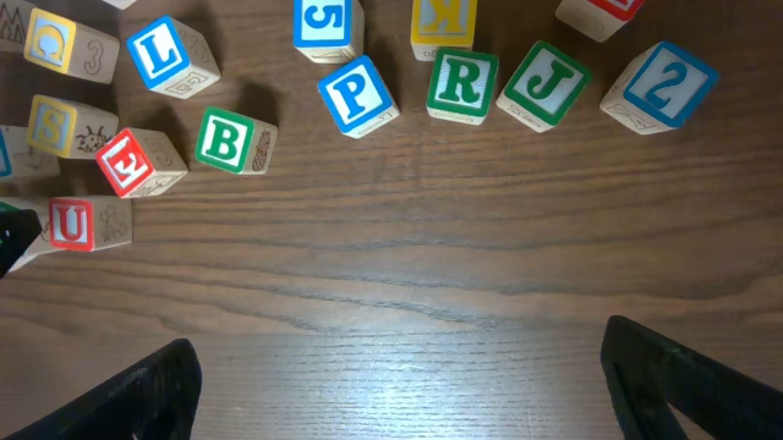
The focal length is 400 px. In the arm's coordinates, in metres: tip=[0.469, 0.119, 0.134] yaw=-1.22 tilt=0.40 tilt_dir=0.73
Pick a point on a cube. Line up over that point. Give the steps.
Cube: at (662, 87)
Going straight down, the gripper lands at: (425, 264)
Error right in the picture: about 0.107 m
Error up in the picture: about 0.089 m
Picture right, in the arm's axes = (cos(yaw), sin(yaw)) = (cos(-1.22), sin(-1.22)) = (0.344, -0.939)
Picture up, in the arm's axes = (-sin(yaw), cos(yaw)) = (0.939, 0.344)
Move = error right * picture right + error up * picture up = 0.107 * (0.344, -0.939) + 0.089 * (0.939, 0.344) = (0.120, -0.070) m
New position = tip + move = (0.469, 0.119) + (0.120, -0.070) = (0.589, 0.049) m
Distance to move = sqrt(0.120^2 + (-0.070)^2) = 0.139 m
Lined up already (within 0.02 m)? 0.139 >= 0.02, so no
